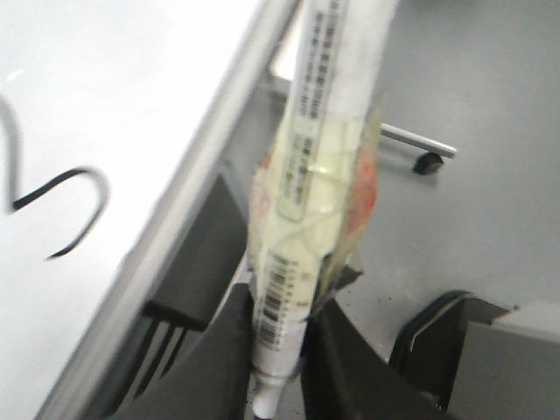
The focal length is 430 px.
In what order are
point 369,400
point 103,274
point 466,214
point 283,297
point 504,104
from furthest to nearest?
point 504,104
point 466,214
point 103,274
point 283,297
point 369,400

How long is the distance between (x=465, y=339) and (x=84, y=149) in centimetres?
77.5

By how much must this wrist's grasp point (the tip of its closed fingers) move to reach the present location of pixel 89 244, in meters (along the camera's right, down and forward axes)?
(-0.091, -0.008, 0.091)

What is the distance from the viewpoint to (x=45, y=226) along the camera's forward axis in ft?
0.64

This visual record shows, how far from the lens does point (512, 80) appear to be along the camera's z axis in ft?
4.05

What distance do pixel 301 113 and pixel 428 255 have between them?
1.05 meters

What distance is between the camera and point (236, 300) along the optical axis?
0.10m

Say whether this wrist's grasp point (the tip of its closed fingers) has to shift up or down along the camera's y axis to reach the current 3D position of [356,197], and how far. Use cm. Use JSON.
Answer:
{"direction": "up", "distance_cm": 3.2}

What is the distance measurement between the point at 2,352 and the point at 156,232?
0.08 m

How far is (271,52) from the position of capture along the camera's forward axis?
0.28 meters

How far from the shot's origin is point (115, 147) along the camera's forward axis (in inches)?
8.36

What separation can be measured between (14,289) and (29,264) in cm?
1.1

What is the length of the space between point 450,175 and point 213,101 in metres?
1.01

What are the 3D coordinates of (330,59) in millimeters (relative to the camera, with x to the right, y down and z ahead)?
(8, -22, 70)

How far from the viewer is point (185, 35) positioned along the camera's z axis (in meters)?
0.24

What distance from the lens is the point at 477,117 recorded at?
1.20m

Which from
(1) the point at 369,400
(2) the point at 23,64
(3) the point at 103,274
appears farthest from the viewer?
(3) the point at 103,274

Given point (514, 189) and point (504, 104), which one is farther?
point (504, 104)

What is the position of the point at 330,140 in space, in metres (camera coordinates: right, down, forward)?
(0.009, -0.009, 0.076)

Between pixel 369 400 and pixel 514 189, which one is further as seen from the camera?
pixel 514 189

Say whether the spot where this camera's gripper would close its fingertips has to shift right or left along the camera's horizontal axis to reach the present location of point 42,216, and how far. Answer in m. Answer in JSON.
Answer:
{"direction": "left", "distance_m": 0.105}

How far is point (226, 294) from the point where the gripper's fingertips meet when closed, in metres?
0.46

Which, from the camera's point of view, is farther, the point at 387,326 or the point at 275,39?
the point at 387,326

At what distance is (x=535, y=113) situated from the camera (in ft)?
3.91

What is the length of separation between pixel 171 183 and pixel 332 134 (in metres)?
0.17

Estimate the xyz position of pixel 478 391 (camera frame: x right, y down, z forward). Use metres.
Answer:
(0.312, 0.314, 0.689)

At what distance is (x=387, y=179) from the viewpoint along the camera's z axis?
114.2 cm
